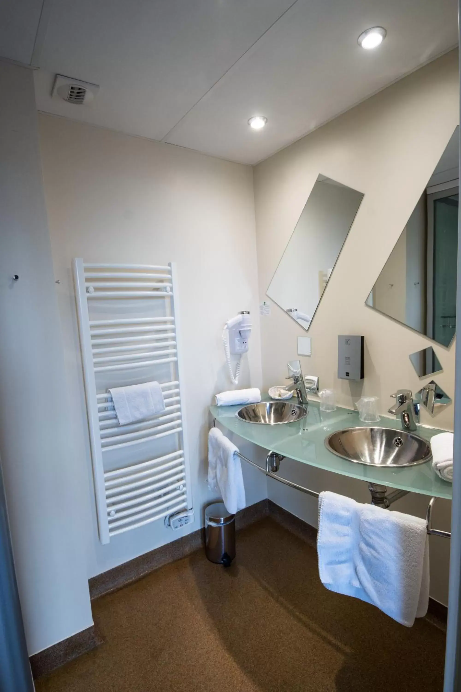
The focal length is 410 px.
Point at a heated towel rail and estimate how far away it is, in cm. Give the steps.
Pixel: (123, 360)
Edges: (123, 264), (142, 524)
Size in pixels = √((142 − 123)² + (524 − 264)²) = 261 px
Real size ≈ 126.3 cm
Distance from the camera = focal length × real size / size in pixels = 410 × 126.3 / 261 = 198.4 cm
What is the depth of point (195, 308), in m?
2.266
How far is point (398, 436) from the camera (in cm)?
172.7
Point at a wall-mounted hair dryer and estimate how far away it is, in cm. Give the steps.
Pixel: (236, 340)
Edges: (232, 383), (242, 310)
Size in pixels = √((242 − 232)² + (383 − 310)²) = 74 px
Real size ≈ 42.2 cm
Distance from the camera = focal length × real size / size in pixels = 410 × 42.2 / 74 = 233.8 cm
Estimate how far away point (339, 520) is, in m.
1.365
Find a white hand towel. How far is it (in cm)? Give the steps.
Pixel: (374, 556)
Edges: (318, 503), (426, 607)
Size in pixels = √((426 − 318)² + (607 − 503)²) = 150 px
Real size ≈ 46.8 cm
Distance from the camera = focal length × real size / size in pixels = 410 × 46.8 / 150 = 127.9 cm
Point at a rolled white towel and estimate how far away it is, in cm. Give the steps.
Pixel: (442, 455)
Edges: (441, 432), (444, 479)
Size in pixels = √((444 − 441)² + (479 − 432)²) = 47 px
Real size ≈ 15.7 cm
Distance from the camera = focal length × real size / size in pixels = 410 × 15.7 / 47 = 137.0 cm
